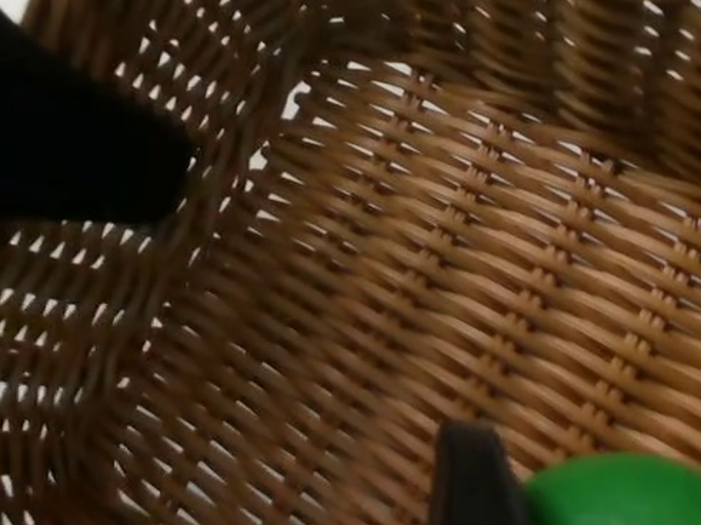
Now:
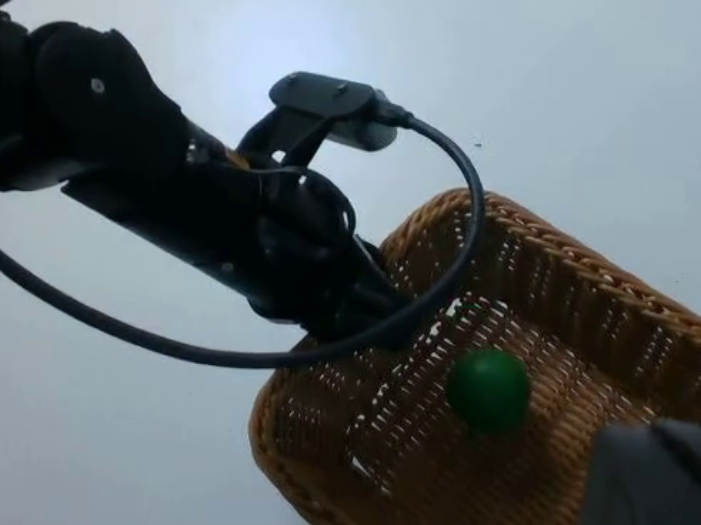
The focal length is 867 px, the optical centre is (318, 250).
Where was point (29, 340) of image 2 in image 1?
out of view
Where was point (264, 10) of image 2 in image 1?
out of view
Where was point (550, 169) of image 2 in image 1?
out of view
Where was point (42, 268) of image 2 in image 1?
out of view
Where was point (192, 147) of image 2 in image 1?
moved
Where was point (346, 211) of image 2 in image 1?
moved
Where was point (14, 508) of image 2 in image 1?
out of view
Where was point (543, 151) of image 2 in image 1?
out of view
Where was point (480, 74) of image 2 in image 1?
out of view
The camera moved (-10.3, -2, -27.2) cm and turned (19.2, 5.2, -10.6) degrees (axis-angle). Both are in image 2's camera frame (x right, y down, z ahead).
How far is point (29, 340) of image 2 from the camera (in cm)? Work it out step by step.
Same point in image 1: out of view, so can't triangulate
Depth by eye ≈ 61.6 cm
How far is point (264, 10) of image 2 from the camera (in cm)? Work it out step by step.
Same point in image 1: out of view, so can't triangulate
Depth by eye ≈ 70.8 cm
